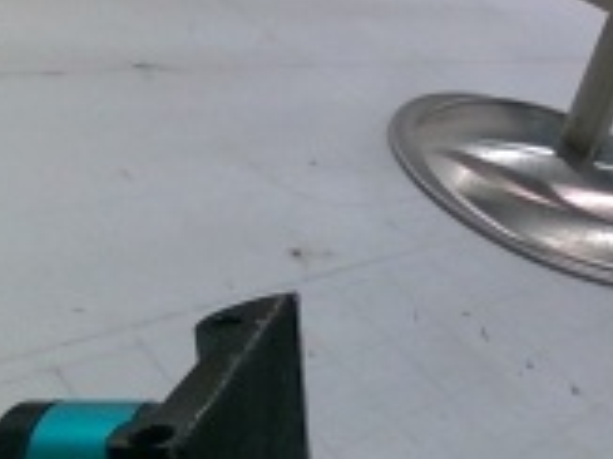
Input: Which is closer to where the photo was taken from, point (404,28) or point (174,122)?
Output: point (174,122)
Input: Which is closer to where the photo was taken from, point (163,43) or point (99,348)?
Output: point (99,348)
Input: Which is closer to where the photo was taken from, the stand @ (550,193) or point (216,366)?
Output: point (216,366)
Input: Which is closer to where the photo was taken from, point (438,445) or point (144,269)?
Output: point (438,445)
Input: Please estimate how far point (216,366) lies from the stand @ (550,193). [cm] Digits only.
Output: 24.5
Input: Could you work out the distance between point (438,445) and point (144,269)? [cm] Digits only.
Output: 8.8
